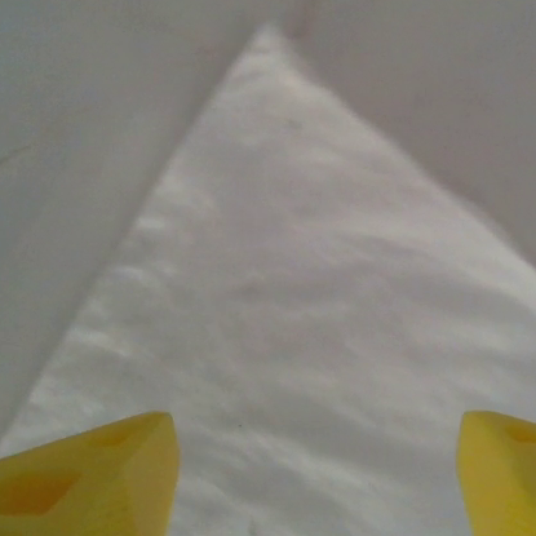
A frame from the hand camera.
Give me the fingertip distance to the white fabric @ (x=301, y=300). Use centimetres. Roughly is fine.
8
